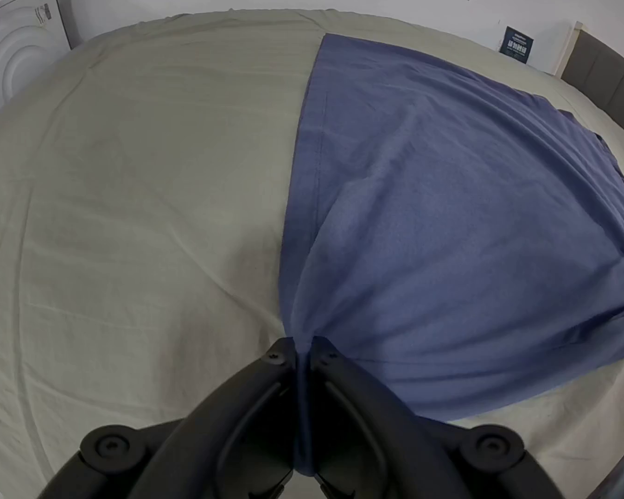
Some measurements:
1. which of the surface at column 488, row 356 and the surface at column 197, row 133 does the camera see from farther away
Farther: the surface at column 197, row 133
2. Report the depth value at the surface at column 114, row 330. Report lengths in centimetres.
11.7 centimeters or so.
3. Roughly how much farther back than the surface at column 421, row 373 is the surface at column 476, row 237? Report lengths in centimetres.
4.6 centimeters.
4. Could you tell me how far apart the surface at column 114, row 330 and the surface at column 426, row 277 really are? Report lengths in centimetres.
It comes to 19.4 centimeters.
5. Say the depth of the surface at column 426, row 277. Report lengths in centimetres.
The depth is 16.6 centimeters.
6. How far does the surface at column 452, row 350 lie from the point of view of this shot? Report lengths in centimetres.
Roughly 14.6 centimeters from the viewpoint.
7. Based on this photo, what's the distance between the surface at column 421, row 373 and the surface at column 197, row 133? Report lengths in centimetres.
The distance is about 24.8 centimeters.
